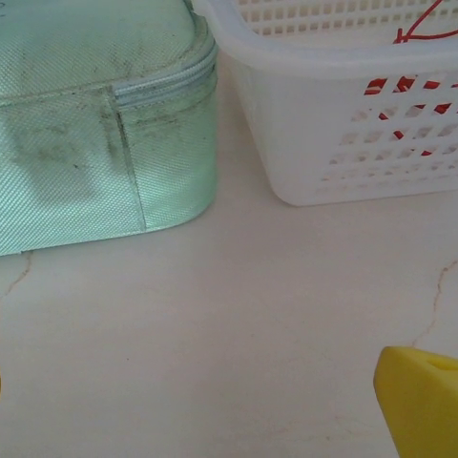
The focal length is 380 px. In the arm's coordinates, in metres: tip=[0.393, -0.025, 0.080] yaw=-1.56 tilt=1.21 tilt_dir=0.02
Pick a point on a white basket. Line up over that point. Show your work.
White basket: pixel (360, 116)
Going straight down, the gripper lands at: (193, 441)
Gap right in the picture ≈ 0.068 m
Gap up in the picture ≈ 0.088 m
Picture right, in the arm's axes = (cos(yaw), sin(yaw)) = (cos(-1.56), sin(-1.56)) = (0.011, -1.000)
Picture up, in the arm's axes = (-sin(yaw), cos(yaw)) = (1.000, 0.011)
Move = gap right · picture right + gap up · picture up = 0.068 · (0.011, -1.000) + 0.088 · (1.000, 0.011) = (0.089, -0.067) m
New position = tip + move = (0.393, -0.025) + (0.089, -0.067) = (0.482, -0.092) m
Distance to move = √(0.089² + (-0.067)²) = 0.111 m
Lined up to begin with (within 0.02 m)? 0.111 ≥ 0.02, so no
